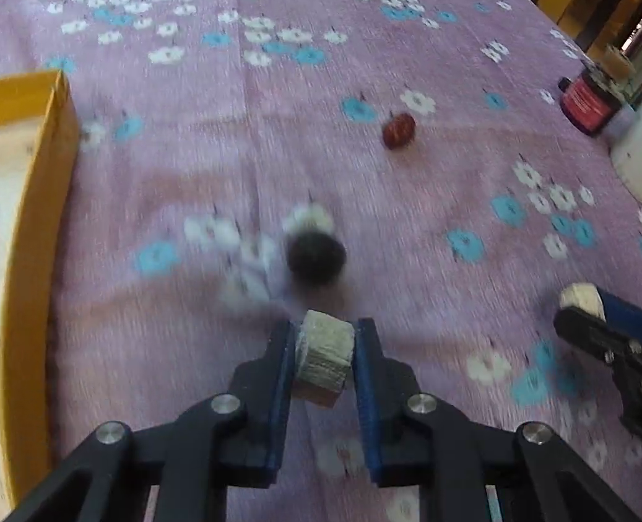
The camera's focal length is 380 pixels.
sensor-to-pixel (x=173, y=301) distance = 15.2 cm.
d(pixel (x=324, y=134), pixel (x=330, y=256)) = 8.7 cm.
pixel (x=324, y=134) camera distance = 21.4 cm.
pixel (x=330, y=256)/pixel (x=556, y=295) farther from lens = Pixel (x=556, y=295).
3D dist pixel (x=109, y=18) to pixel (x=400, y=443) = 35.5 cm.
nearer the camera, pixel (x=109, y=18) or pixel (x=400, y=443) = Pixel (x=400, y=443).
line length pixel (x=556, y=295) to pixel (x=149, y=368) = 22.0 cm.
